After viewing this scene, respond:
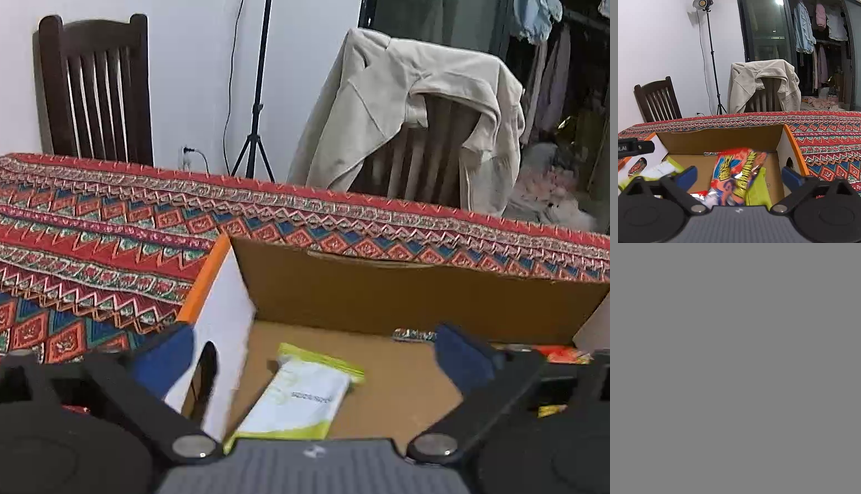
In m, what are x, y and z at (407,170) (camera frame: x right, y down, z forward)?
(0.279, -0.207, 1.094)

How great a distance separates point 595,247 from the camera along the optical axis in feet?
1.648

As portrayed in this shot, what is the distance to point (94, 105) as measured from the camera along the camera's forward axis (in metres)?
0.764

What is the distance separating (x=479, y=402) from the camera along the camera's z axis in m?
0.073

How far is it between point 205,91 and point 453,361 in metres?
1.471

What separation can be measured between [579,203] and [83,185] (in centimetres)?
344.8

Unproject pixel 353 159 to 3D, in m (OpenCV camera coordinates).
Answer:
(0.121, -0.219, 1.013)

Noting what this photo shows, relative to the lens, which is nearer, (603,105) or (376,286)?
(376,286)

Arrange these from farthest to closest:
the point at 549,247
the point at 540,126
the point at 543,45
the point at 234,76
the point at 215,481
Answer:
the point at 540,126 > the point at 543,45 > the point at 234,76 > the point at 549,247 > the point at 215,481

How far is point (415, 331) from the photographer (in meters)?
0.309

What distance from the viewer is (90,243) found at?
0.371 m

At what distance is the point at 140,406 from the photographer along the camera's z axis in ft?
0.236

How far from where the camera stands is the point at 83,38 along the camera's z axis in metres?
0.662

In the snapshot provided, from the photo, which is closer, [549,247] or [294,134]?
[549,247]

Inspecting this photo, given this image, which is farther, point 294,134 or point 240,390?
point 294,134

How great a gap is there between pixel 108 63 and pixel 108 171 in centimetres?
43.4

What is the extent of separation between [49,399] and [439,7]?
202.9 cm

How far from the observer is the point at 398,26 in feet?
5.399

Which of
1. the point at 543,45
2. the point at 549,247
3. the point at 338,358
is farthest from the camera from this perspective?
the point at 543,45

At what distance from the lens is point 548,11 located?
1.819m

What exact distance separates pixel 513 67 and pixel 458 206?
221.8 cm

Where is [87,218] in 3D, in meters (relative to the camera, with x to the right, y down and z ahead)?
(-0.242, -0.029, 0.414)

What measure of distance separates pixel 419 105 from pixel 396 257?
701 mm
